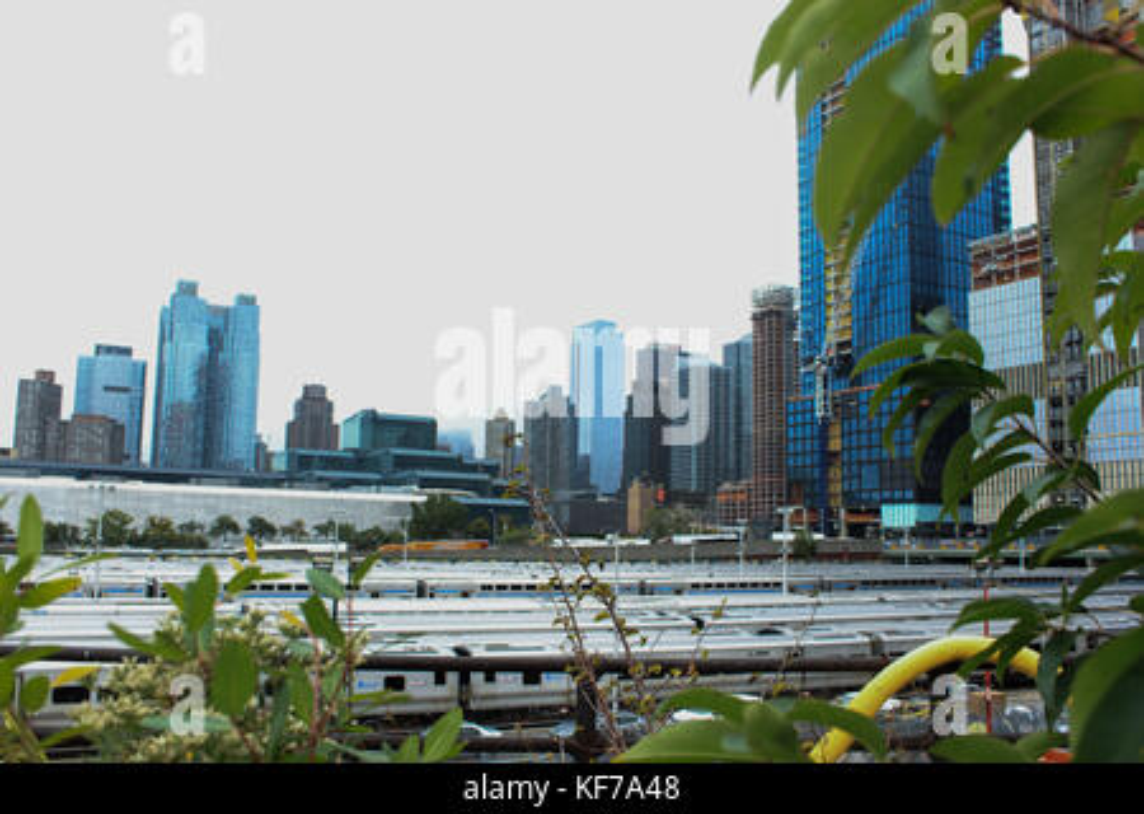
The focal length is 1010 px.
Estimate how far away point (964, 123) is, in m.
0.586
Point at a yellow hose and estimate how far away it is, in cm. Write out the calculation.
Location: (906, 677)
Edges: (812, 751), (1028, 649)
Size in the image = sqrt((1028 - 812)**2 + (751 - 649)**2) = 239 px
Physical size ~ 37.7 cm
Distance = focal length * physical size / size in the image = 1010 * 37.7 / 239 = 159.3 cm
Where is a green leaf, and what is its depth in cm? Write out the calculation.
Location: (1005, 120)
Edges: (934, 189), (1084, 47)
Size in the image = sqrt((1084 - 934)**2 + (189 - 47)**2) = 207 px
Physical size ~ 11.9 cm
Distance = focal length * physical size / size in the image = 1010 * 11.9 / 207 = 58.1 cm
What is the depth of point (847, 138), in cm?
58.3
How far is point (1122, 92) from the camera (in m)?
0.582
